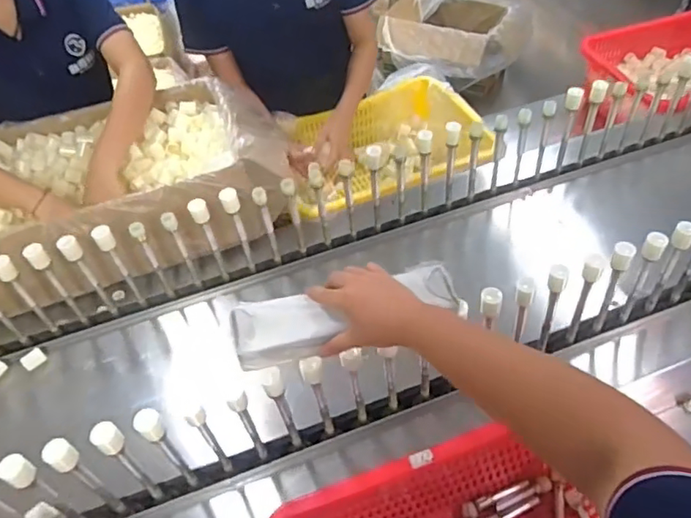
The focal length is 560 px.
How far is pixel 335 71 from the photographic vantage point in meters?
1.252

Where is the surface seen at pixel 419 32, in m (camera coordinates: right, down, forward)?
(0.319, -0.968, 2.352)

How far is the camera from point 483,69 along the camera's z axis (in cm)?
225.0

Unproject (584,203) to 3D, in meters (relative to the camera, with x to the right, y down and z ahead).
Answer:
(0.495, -0.118, 1.145)

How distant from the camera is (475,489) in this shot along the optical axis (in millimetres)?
855

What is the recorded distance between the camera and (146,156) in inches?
43.78

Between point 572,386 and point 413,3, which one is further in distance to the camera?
point 413,3

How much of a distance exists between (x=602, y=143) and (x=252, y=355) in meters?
0.828

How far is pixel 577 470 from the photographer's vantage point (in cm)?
45.2

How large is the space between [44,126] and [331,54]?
609 mm

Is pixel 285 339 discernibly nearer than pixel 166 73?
Yes

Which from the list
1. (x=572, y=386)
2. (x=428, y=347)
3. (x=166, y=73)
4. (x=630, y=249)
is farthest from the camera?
(x=166, y=73)

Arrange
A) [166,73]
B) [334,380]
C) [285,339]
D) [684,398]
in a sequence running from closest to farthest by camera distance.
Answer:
[285,339]
[334,380]
[684,398]
[166,73]

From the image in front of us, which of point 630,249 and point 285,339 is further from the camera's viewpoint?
point 630,249

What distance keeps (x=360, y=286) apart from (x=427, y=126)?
879 millimetres

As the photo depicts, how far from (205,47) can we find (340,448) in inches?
34.57

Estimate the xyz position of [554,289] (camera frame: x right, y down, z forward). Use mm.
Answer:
(283, 40, 754)

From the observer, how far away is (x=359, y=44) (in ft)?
4.001

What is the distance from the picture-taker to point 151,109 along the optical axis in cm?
116.0

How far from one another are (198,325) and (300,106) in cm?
57.5

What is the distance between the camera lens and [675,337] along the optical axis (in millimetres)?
894

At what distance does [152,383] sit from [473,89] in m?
1.849

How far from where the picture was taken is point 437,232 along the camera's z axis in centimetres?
107.9
